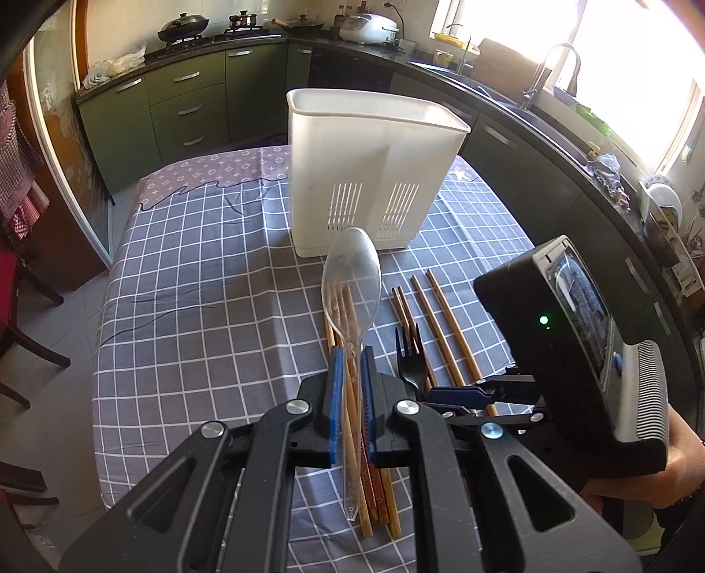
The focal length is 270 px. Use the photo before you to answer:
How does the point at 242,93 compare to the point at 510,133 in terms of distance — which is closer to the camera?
the point at 510,133

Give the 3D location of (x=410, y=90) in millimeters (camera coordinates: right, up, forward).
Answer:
(227, 744, 800)

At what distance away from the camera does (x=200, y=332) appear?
21.8 cm

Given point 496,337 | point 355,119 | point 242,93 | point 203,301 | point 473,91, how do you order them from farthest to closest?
point 242,93, point 473,91, point 496,337, point 203,301, point 355,119

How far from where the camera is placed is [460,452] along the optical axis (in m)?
0.063

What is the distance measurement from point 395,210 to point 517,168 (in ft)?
2.293

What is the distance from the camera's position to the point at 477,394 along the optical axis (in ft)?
0.550

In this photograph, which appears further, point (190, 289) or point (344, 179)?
point (190, 289)

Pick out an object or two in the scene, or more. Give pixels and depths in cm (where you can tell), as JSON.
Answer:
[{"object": "desk", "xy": [185, 309], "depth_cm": 22.6}, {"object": "clear spoon", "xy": [351, 282]}, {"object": "white slotted caddy", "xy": [375, 172], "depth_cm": 20.1}]

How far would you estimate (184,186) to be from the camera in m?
0.318

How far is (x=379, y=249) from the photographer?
0.298 metres

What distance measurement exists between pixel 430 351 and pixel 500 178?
2.496 feet

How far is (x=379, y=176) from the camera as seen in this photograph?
205 mm

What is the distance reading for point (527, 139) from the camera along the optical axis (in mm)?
582

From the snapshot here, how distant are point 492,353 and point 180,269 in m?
0.341

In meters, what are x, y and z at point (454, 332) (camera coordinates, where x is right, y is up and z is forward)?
(0.106, -0.044, 0.258)

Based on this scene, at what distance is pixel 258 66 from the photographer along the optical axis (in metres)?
1.139

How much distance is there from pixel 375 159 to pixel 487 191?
0.342 m
